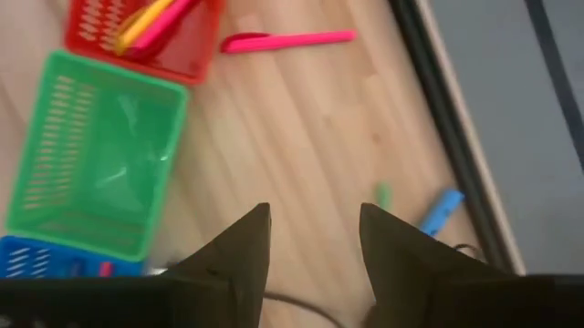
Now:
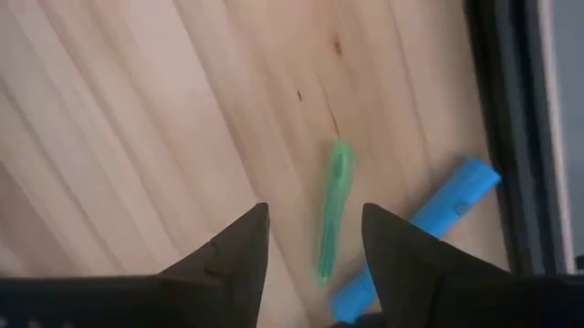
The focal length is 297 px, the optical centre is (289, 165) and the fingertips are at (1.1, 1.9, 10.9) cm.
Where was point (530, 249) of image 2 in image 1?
[486, 233]
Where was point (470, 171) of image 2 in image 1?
[448, 194]
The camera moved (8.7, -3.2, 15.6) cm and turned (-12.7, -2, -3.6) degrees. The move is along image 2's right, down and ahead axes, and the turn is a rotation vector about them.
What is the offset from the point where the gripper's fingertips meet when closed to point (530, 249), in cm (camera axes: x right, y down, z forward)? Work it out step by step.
Same point in image 1: (486, 233)
Lens distortion: small
Without the rotation = (486, 233) rotated by (12.7, 2, 3.6) degrees = (492, 179)
Parallax in y = 179 - 249 = -70 px
Pixels from centre = 179 - 165 = 14 px
Depth = (focal length * move down - pixels from centre * move ahead) / parallax = (297 * (-3.2) - 14 * 15.6) / (-70) = (-950.4 - 218.4) / (-70) = -1168.8 / (-70) = 16.7 cm
Right of the camera ≈ 13.8 cm
Down from the camera ≈ 4.8 cm
From the fingertips = (right, down, depth) - fingertips = (13.8, 4.8, 16.7) - (1.1, 1.9, 10.9) = (12.7, 2.9, 5.8) cm
Between the fingers? no
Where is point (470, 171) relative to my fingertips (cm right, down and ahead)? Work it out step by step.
Same point in image 1: (448, 194)
Lens distortion: small
Without the rotation = (448, 194) rotated by (12.7, 2, 3.6) degrees = (461, 138)
Parallax in y = 138 - 171 = -33 px
Pixels from centre = 138 - 165 = -27 px
Depth = (focal length * move down - pixels from centre * move ahead) / parallax = (297 * (-3.2) - (-27) * 15.6) / (-33) = (-950.4 - (-421.2)) / (-33) = -529.2 / (-33) = 16.0 cm
Right of the camera ≈ 9.9 cm
Down from the camera ≈ 0.3 cm
From the fingertips = (right, down, depth) - fingertips = (9.9, 0.3, 16.0) - (1.1, 1.9, 10.9) = (8.8, -1.6, 5.1) cm
Between the fingers? no
